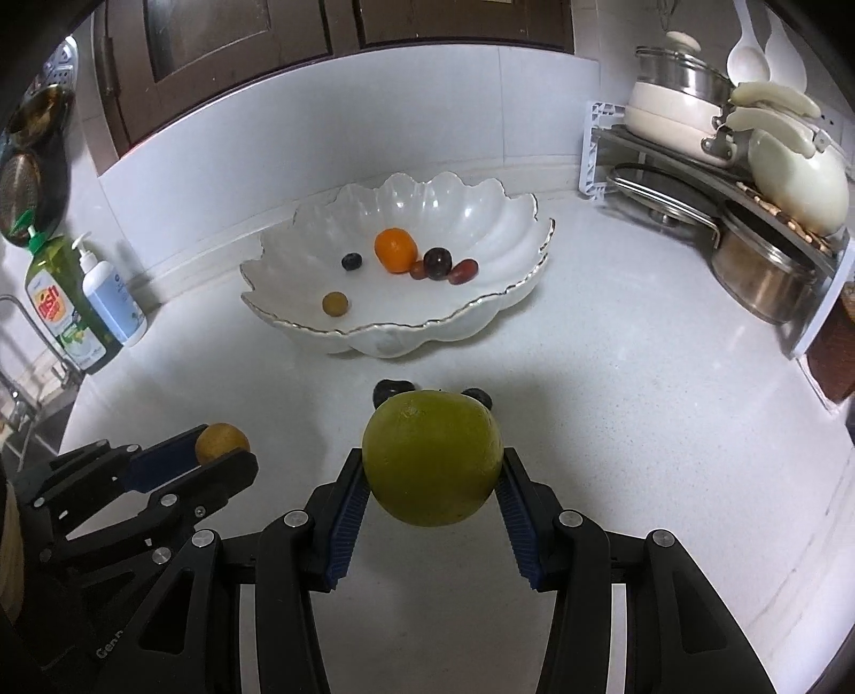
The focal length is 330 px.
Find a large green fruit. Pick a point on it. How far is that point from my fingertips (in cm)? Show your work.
Where the fingertips would meet: pixel (435, 457), depth ≈ 12.9 cm
Large green fruit: pixel (432, 458), depth ≈ 9.1 cm
Forward = object depth − fingertip depth = 9.1 − 12.9 = -3.8 cm
Right of the fingertips ≈ -0.1 cm
Down from the fingertips ≈ -1.1 cm
Straight-line distance = √(forward² + right² + down²) = √((-3.8)² + (-0.1)² + (-1.1)²) = 4.0 cm
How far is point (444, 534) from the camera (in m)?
0.170
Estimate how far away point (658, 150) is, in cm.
26.1
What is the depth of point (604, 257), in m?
0.328
